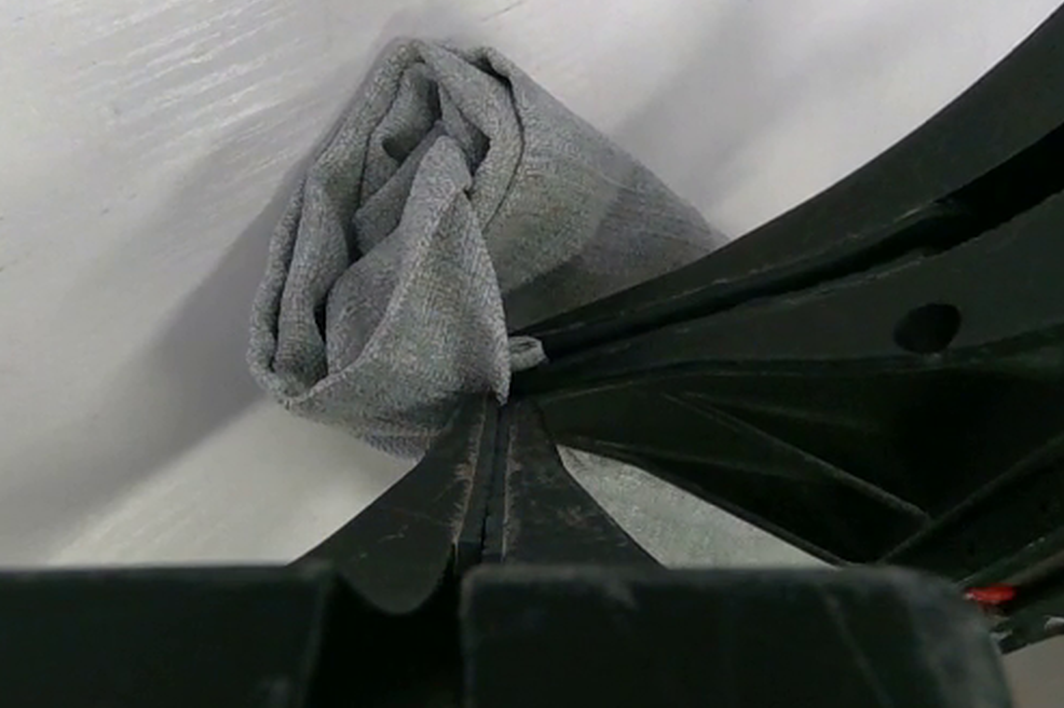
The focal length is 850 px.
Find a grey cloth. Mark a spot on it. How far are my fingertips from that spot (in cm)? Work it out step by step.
Where the fingertips would meet: pixel (501, 410), depth ≈ 14.9 cm
Grey cloth: pixel (458, 214), depth ≈ 14.1 cm
Forward = object depth - fingertip depth = 14.1 - 14.9 = -0.8 cm
Right of the fingertips ≈ -0.7 cm
Down from the fingertips ≈ -3.3 cm
Straight-line distance = sqrt(forward^2 + right^2 + down^2) = sqrt((-0.8)^2 + (-0.7)^2 + (-3.3)^2) = 3.5 cm
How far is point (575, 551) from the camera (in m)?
0.080
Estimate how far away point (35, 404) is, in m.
0.138
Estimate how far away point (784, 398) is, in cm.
13.8
